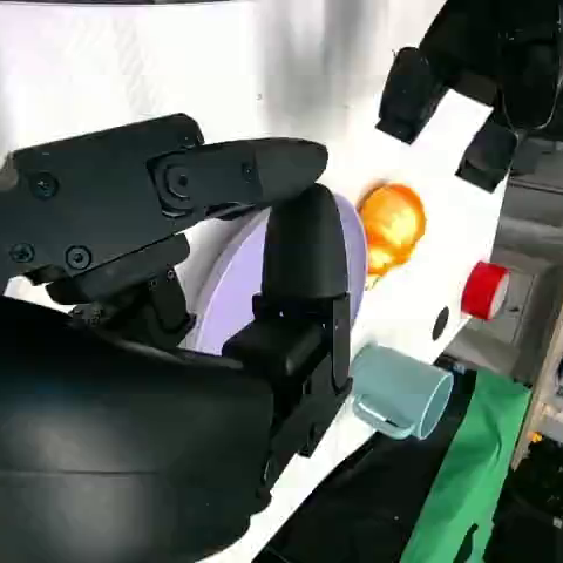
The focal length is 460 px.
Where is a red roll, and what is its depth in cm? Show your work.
Pixel: (483, 296)
Edge pixels: (476, 315), (496, 265)
Size in pixels = √((496 − 476)² + (315 − 265)²) = 54 px
Real size ≈ 8.9 cm
Distance from the camera = focal length × real size / size in pixels = 460 × 8.9 / 54 = 75.8 cm
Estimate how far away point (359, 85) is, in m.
0.350
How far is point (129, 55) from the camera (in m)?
0.198
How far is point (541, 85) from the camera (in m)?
0.238
